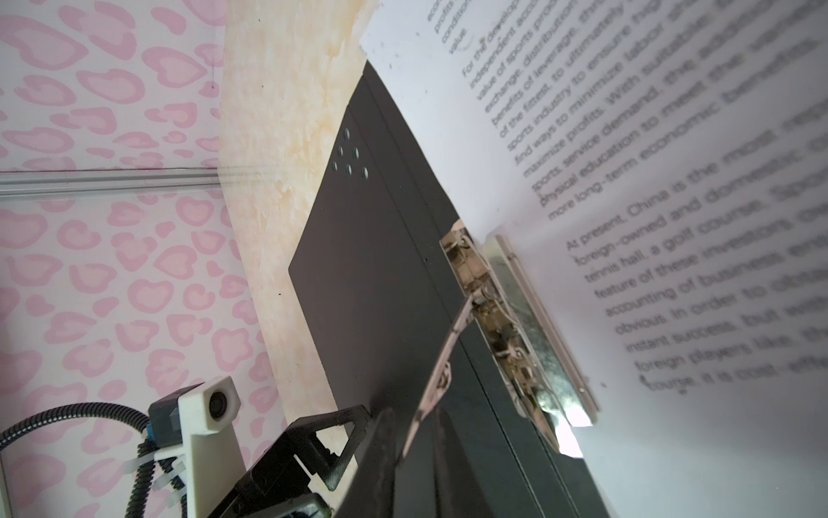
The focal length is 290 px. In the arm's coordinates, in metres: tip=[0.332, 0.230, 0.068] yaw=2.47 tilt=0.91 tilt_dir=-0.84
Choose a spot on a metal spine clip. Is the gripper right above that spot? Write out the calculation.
Metal spine clip: pixel (515, 322)
Where the gripper would land: (503, 357)
Offset right in the picture ≈ 0.003 m
Offset up in the picture ≈ 0.018 m
Picture right, in the arm's axes = (cos(yaw), sin(yaw)) = (cos(2.47), sin(2.47)) = (-0.783, 0.622)
Picture up, in the arm's axes = (-sin(yaw), cos(yaw)) = (-0.622, -0.783)
Move = offset right × picture right + offset up × picture up = 0.003 × (-0.783, 0.622) + 0.018 × (-0.622, -0.783) = (-0.014, -0.012) m
Goal = tip + move = (0.332, 0.230) + (-0.014, -0.012) = (0.318, 0.218) m
Distance to move = √((-0.014)² + (-0.012)²) = 0.018 m
Lined up (within 0.02 m)? 0.018 < 0.02, so yes
